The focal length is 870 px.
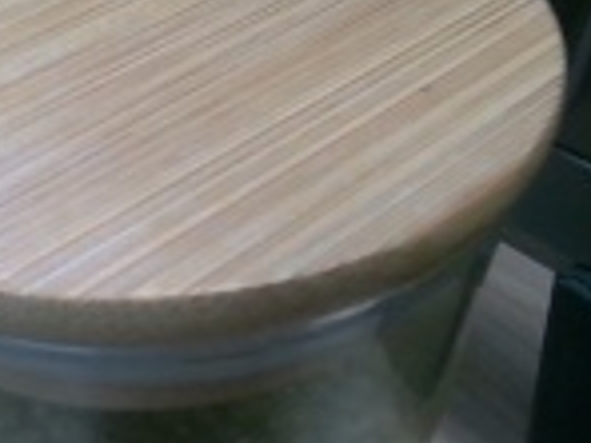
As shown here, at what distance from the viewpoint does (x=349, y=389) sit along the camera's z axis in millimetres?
77

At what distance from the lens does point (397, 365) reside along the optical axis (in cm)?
7.9

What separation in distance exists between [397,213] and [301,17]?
0.028 m

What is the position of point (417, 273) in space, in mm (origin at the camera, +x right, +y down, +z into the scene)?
(8, 4, 65)

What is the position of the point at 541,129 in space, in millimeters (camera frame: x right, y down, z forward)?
(19, -7, 74)

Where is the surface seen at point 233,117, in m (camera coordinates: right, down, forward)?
(-0.005, -0.009, 0.073)

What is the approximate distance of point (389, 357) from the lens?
0.076 m

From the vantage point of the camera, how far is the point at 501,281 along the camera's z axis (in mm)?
200

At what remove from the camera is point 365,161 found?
0.227 ft

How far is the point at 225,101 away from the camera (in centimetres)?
7.4

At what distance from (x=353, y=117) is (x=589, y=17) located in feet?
0.338

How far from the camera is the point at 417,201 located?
0.066 meters

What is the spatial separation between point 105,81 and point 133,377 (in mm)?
27

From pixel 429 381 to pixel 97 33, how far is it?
4.6 cm

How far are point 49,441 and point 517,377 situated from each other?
0.413ft

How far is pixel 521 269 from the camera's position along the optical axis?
203 mm

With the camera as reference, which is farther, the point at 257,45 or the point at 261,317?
the point at 257,45

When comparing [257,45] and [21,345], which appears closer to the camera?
[21,345]

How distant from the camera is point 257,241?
0.062 meters
